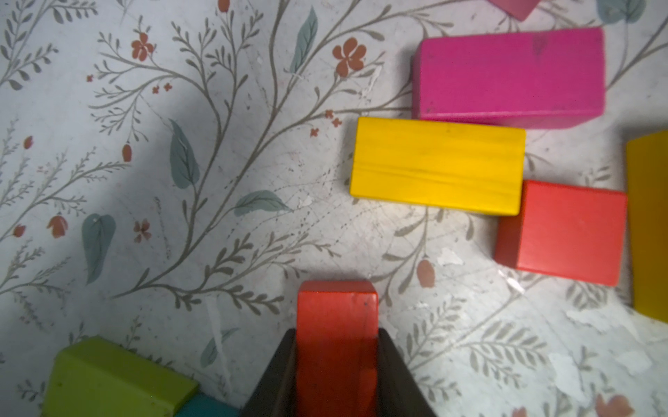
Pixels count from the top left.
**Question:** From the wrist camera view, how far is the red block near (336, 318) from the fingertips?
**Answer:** approx 0.8 in

